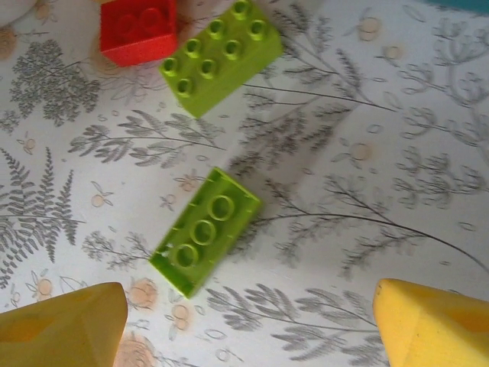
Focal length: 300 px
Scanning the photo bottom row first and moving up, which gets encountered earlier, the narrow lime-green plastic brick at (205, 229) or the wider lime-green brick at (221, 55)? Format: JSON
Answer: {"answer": "the narrow lime-green plastic brick"}
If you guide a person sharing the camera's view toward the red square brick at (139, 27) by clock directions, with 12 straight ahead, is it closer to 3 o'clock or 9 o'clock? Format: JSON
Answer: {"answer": "9 o'clock"}
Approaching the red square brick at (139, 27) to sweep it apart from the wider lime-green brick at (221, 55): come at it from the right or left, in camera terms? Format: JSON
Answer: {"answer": "right"}
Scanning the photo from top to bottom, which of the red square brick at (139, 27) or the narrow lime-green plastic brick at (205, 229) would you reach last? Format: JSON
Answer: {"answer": "the narrow lime-green plastic brick"}
